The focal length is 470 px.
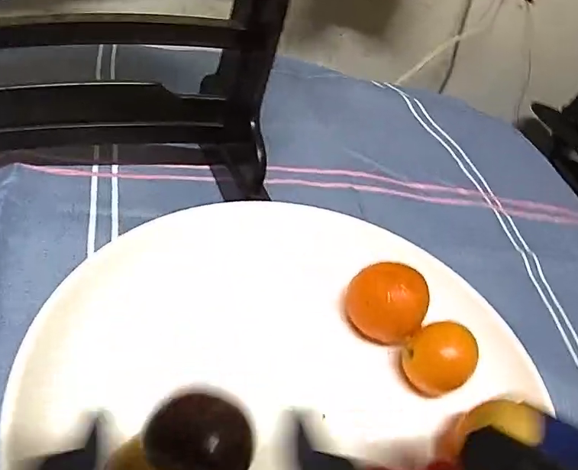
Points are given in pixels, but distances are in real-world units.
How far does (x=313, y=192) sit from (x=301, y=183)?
1.1 centimetres

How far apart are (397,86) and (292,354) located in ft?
1.263

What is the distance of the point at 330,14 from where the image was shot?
35.80 inches

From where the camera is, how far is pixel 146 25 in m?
0.237

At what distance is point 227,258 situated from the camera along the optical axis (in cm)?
23.5

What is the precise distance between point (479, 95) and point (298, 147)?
96.5cm

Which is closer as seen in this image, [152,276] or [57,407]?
[57,407]

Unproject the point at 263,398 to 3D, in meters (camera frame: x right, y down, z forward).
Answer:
(-0.010, 0.072, 0.198)

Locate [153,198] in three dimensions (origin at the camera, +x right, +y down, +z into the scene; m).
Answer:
(-0.084, -0.024, 0.284)

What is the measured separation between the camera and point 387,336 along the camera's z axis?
23.1cm

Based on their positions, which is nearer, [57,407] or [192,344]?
[57,407]

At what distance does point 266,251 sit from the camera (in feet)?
0.805

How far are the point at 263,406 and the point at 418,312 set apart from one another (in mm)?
91

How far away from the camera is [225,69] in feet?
0.960

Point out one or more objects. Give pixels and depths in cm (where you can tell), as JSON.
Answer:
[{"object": "white plate", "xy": [195, 301], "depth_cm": 21.8}, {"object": "dark purple fruit", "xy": [199, 439]}]

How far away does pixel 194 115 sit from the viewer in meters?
0.286

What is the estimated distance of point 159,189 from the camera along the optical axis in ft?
0.955

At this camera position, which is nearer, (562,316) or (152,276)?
(152,276)
